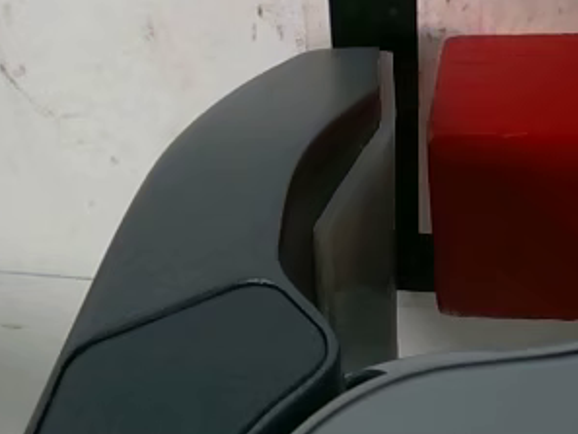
Prompt: What's the camera's distance to the red cube at [553, 181] in cm? Tell me briefly.
Response: Seen from the camera, the red cube at [553, 181] lies at a depth of 11.4 cm.

Prompt: camera to point [55, 139] longer than camera to point [24, 322]? True or false?
Response: False.

Prompt: Estimate how far from the lens point [76, 222] is. [cm] Tell me briefly.
Response: Along the camera's viewing axis, point [76, 222] is 20.0 cm out.

Prompt: Depth check: is point [57, 37] in front of point [557, 30] from the camera's point of view? True or false?
Response: False.

Prompt: Can you tell how far point [100, 37] is from the camera in cm? Tell me briefly.
Response: From where the picture was taken, point [100, 37] is about 16.6 cm away.

Prompt: Depth of point [413, 123] from the viewer in cm? Tell me briefly.
Response: The depth of point [413, 123] is 15.7 cm.

